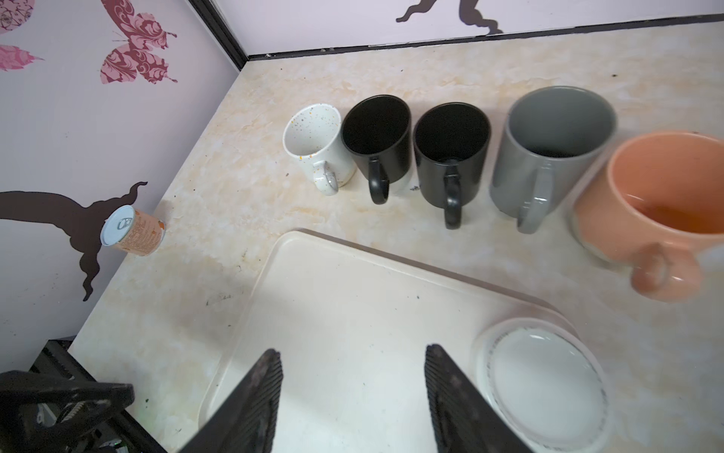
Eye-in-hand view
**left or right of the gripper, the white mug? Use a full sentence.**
In this image, the white mug sits on the gripper's left.

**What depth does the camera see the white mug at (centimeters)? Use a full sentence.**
The scene depth at the white mug is 41 cm.

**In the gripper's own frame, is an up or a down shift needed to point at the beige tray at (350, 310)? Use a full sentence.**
In the tool frame, pointing straight at the beige tray at (350, 310) requires the gripper to move down.

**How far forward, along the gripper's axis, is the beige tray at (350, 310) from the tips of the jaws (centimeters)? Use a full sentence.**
For the fingertips to be even with the beige tray, the arm must advance 18 cm.

